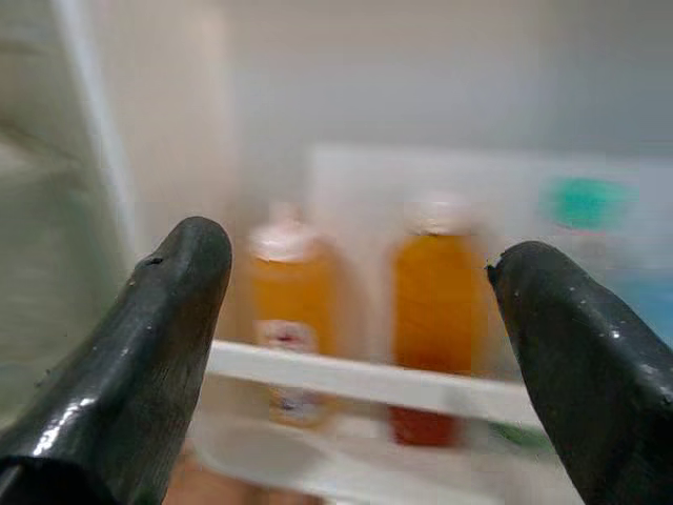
What distance is the spot at pixel (503,295) from the camera at (cm)? Format: JSON
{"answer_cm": 9.8}

At what distance from the camera does the spot at pixel (198,383) appear (cm)? Format: JSON
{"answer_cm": 8.4}

Roughly how far is the spot at pixel (179,280) from the spot at pixel (585,280) in the actual scene (cm)? Format: JSON
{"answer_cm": 7.2}

The spot at pixel (179,280) is less than 10 cm from camera, true? Format: JSON
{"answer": true}

